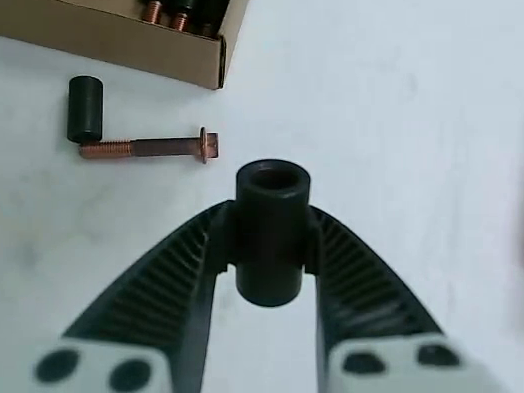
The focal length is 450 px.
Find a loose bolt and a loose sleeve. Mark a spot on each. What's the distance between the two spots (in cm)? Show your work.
Loose bolt: at (150, 148), depth ≈ 24.3 cm
Loose sleeve: at (86, 109), depth ≈ 24.0 cm
Gap across the image ≈ 3.9 cm
Depth gap = 24.3 - 24.0 = 0.3 cm
Straight-line distance = √(gap across the image² + depth gap²) = √(3.9² + 0.3²) = 3.9 cm
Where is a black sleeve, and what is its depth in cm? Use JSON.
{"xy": [272, 214], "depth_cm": 12.3}
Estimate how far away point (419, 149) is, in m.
0.278
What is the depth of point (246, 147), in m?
0.262
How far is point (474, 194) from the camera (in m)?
0.272
